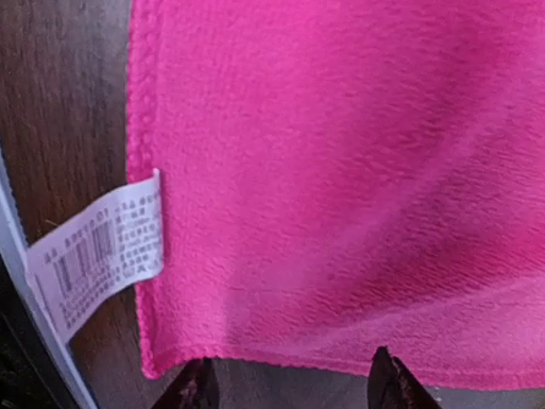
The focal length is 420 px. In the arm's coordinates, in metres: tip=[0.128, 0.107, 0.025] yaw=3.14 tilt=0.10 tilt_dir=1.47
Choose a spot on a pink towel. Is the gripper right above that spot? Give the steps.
Pink towel: pixel (402, 70)
Going straight down, the gripper lands at: (294, 324)
Offset right in the image ≈ 0.021 m
Offset up in the image ≈ 0.070 m
Image right, in the arm's axes = (cos(yaw), sin(yaw)) = (cos(3.14), sin(3.14)) = (-1.000, 0.002)
Image up, in the arm's axes = (-sin(yaw), cos(yaw)) = (-0.002, -1.000)
Move = offset right × image right + offset up × image up = 0.021 × (-1.000, 0.002) + 0.070 × (-0.002, -1.000) = (-0.021, -0.070) m
Target = tip + move = (0.128, 0.107) + (-0.021, -0.070) = (0.107, 0.037) m
Distance to move = √((-0.021)² + (-0.070)²) = 0.073 m
Lined up (within 0.02 m)? 0.073 ≥ 0.02, so no
